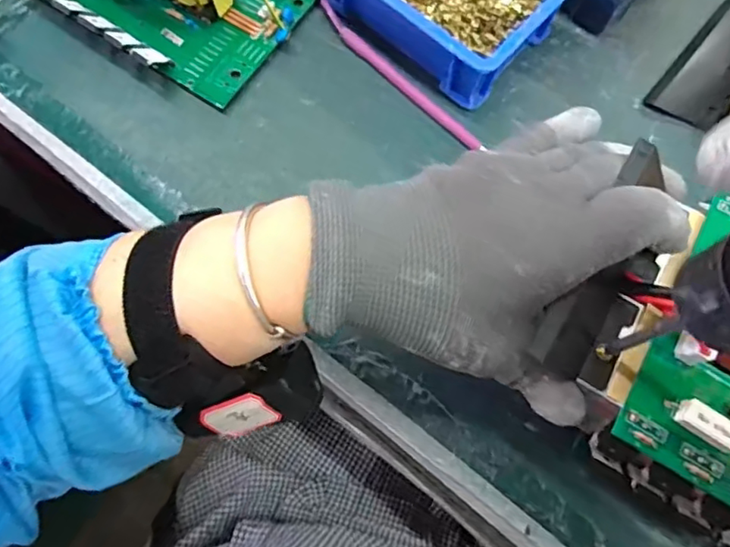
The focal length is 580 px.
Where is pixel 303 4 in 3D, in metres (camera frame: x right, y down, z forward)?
(-0.044, -0.194, 0.397)

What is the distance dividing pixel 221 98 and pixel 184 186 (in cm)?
6.4

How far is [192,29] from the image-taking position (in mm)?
392

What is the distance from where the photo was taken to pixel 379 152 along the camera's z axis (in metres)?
0.383

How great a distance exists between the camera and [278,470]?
48.3 cm

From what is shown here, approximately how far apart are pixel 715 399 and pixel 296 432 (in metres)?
0.338

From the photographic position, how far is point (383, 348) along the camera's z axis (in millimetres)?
345

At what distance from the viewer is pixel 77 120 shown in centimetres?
38.1

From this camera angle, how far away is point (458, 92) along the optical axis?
0.375 meters

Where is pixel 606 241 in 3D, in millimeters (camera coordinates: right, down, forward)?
(95, -14, 230)

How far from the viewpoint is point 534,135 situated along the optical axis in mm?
280

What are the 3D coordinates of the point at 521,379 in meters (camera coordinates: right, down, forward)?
(0.065, 0.043, 0.253)

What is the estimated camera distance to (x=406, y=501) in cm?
49.3

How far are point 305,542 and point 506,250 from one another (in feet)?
0.957

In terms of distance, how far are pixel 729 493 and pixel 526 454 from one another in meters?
0.107

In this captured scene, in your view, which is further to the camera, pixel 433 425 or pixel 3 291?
pixel 433 425

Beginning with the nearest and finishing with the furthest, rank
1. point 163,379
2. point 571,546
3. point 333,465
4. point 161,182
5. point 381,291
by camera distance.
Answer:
point 381,291, point 163,379, point 571,546, point 161,182, point 333,465

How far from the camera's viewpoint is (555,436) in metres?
0.333

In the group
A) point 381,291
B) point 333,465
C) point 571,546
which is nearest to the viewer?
point 381,291

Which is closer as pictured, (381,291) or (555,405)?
(381,291)

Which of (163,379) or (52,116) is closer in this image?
(163,379)

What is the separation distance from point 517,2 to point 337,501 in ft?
1.245

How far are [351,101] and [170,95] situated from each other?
125 millimetres
